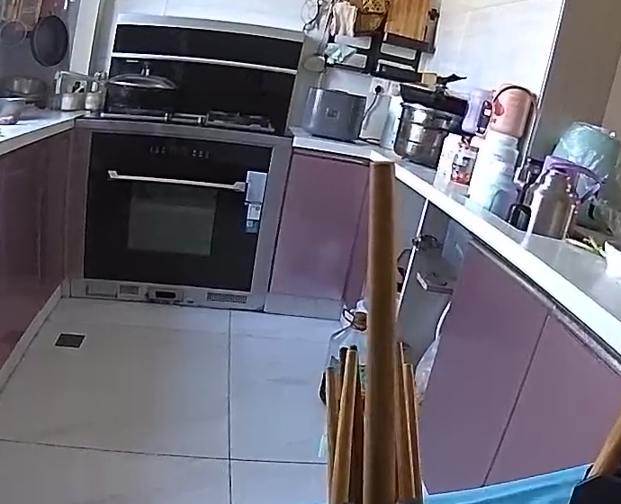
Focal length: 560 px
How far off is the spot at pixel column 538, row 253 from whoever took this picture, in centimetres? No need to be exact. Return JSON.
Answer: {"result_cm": 100}
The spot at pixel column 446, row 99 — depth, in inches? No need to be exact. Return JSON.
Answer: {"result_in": 77}
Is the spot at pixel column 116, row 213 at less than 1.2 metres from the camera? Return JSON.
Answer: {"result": false}
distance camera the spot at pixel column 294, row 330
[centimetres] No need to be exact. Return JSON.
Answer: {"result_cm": 235}
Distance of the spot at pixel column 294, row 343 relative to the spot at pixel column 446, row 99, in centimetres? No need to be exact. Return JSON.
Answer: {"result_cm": 113}
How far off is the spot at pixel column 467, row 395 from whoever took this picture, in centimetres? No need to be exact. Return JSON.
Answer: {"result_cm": 119}
